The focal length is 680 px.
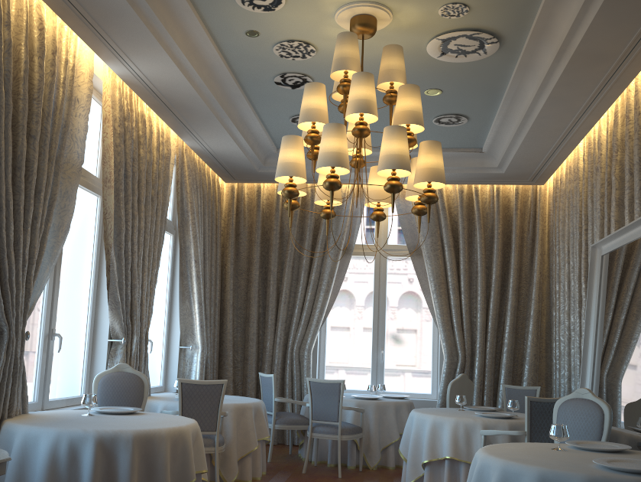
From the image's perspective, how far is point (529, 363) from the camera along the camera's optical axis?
9888 mm

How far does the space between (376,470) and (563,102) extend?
4767 mm

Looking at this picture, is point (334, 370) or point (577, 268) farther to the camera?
point (334, 370)

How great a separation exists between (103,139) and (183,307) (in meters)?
3.18

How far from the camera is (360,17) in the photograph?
583 cm

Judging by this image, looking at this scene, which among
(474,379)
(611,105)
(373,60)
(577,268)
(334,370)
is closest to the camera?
(373,60)

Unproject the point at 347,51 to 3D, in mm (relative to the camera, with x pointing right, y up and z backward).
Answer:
(215, 1533, -5554)

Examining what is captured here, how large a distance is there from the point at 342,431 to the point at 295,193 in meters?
3.61

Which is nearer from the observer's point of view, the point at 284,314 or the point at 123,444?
the point at 123,444

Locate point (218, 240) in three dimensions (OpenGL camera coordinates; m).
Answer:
(-1.59, 0.01, -10.54)

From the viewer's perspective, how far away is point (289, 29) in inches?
246

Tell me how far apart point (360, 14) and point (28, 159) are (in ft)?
9.81

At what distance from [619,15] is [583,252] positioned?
3628mm

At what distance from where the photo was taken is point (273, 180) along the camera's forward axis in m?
10.7

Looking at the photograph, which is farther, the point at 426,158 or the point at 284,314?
the point at 284,314

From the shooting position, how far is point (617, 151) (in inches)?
283

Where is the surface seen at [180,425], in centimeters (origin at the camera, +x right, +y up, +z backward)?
(-104, -137, -497)

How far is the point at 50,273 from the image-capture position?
5.61 meters

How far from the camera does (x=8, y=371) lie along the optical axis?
192 inches

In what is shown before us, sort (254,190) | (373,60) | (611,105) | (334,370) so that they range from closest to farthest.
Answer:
(373,60)
(611,105)
(254,190)
(334,370)

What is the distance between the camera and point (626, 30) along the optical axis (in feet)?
18.2

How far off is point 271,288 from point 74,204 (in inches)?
193

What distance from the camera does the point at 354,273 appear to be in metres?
17.4
